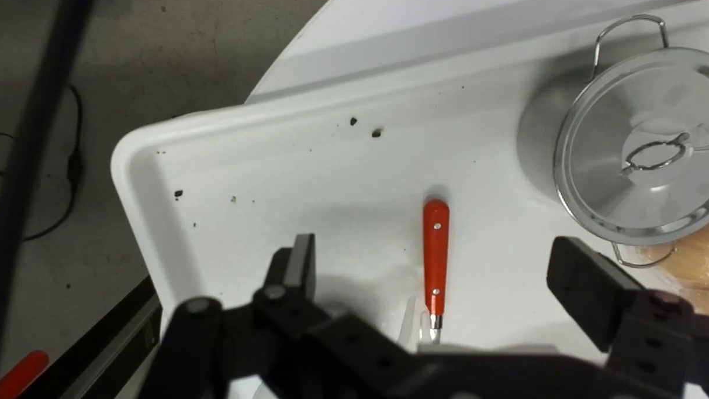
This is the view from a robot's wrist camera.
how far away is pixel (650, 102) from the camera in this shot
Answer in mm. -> It's about 218 mm away.
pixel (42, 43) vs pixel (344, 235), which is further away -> The farther one is pixel (42, 43).
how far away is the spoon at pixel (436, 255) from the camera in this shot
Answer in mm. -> Looks like 303 mm.
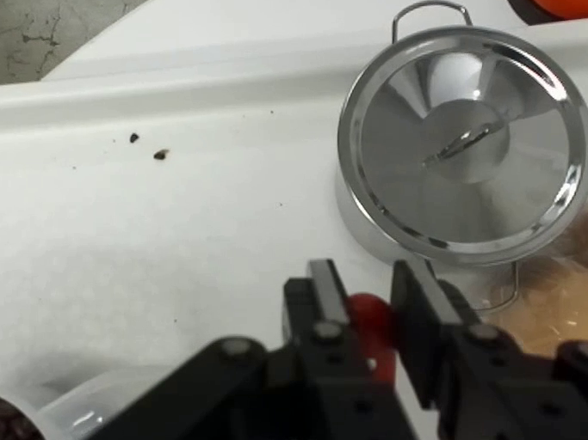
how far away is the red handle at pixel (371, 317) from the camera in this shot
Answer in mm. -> It's about 171 mm away.
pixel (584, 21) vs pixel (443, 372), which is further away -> The farther one is pixel (584, 21).
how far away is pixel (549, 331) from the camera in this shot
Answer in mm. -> Looks like 243 mm.
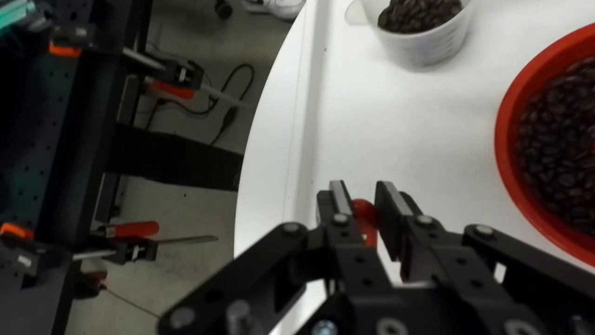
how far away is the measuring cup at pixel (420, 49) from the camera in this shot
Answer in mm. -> It's about 268 mm away.
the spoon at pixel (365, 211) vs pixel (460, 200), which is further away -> The farther one is pixel (460, 200).
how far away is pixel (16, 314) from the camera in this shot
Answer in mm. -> Looks like 346 mm.
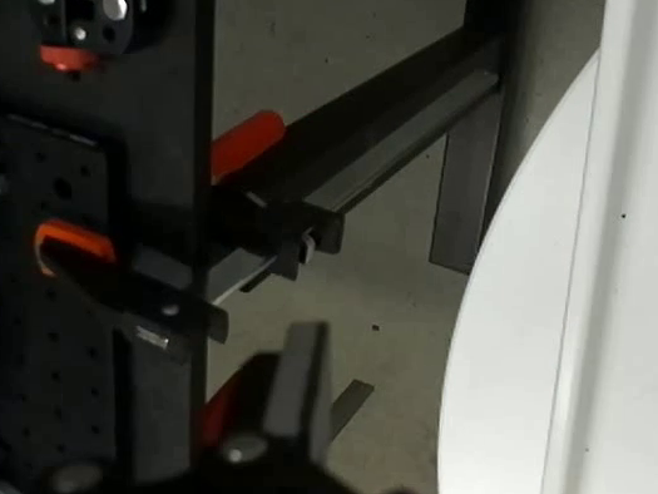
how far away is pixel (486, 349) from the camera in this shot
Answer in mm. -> It's about 495 mm away.
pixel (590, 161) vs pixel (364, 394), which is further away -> The farther one is pixel (364, 394).
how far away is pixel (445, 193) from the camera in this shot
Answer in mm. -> Looks like 1355 mm.
